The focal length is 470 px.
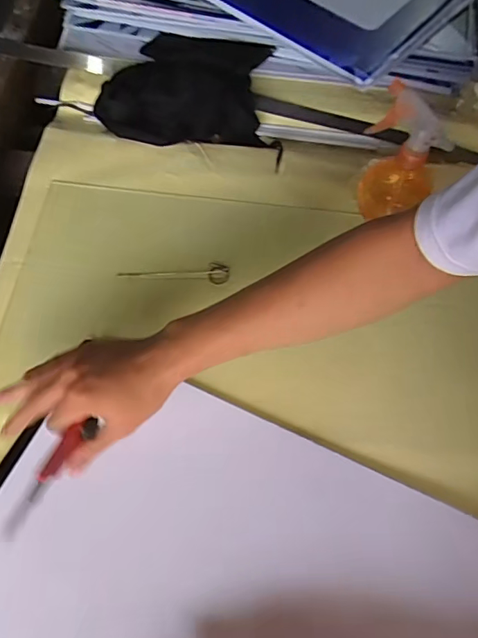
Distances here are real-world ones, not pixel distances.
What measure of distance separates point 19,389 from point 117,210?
27.3cm

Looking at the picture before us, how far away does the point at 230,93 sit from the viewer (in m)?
0.675

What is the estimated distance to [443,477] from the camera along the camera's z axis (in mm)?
480

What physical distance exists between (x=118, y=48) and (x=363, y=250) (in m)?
0.562

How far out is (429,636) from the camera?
426mm

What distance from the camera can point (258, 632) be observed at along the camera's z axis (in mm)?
426

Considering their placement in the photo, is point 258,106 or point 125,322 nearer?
point 125,322

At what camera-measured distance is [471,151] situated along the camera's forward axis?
72.0cm

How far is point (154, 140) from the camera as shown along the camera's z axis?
0.671m

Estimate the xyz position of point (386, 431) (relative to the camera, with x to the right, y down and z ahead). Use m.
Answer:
(0.160, 0.122, 0.508)

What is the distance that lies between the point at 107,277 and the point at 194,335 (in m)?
0.198

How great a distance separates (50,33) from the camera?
0.716 m

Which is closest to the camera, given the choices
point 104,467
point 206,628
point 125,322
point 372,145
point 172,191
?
point 206,628

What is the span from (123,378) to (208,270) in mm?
208

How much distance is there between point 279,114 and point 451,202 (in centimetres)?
41.0

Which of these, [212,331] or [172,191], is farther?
[172,191]

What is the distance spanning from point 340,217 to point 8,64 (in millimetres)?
515

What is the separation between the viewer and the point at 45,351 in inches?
21.42

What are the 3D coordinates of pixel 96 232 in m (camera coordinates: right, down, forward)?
(-0.182, -0.110, 0.600)

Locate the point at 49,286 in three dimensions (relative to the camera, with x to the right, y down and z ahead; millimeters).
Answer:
(-226, -38, 561)

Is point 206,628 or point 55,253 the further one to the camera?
point 55,253

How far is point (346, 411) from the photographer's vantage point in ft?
1.711

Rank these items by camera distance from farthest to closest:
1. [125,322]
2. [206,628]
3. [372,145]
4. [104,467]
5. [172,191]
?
[372,145] > [172,191] > [125,322] > [104,467] > [206,628]
